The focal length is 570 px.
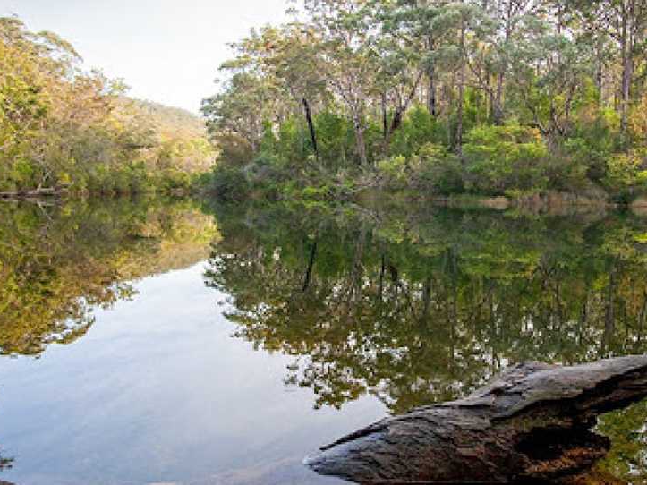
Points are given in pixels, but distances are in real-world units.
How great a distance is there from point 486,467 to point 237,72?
51.2 metres

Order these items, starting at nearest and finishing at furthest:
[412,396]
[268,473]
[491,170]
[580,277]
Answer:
[268,473]
[412,396]
[580,277]
[491,170]

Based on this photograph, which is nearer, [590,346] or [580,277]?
[590,346]

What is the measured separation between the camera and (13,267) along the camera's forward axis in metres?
13.1

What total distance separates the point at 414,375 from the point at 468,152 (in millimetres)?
28854

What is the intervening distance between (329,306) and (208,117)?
5191cm

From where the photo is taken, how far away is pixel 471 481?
3602 millimetres

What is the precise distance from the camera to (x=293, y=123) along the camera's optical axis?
160ft

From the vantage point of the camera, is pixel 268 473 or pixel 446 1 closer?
pixel 268 473

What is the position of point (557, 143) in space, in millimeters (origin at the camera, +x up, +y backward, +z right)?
(5724, -32332, 13571)

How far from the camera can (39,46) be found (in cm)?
5802

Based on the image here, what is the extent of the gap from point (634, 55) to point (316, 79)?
20.1m

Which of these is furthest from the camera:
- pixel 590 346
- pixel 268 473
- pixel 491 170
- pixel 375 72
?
pixel 375 72

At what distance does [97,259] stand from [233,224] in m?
11.7

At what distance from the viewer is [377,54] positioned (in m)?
36.3

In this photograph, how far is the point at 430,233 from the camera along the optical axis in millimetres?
19052

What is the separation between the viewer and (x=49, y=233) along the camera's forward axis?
2041cm

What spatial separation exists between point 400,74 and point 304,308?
98.4 feet

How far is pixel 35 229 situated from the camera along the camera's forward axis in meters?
21.7

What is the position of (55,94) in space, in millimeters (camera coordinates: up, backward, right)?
(12859, -50336, -23268)

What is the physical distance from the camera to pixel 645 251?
13731 millimetres

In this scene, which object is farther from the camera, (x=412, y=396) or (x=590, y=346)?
(x=590, y=346)

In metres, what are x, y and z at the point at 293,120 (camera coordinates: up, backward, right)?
(10.65, -49.65, -2.63)
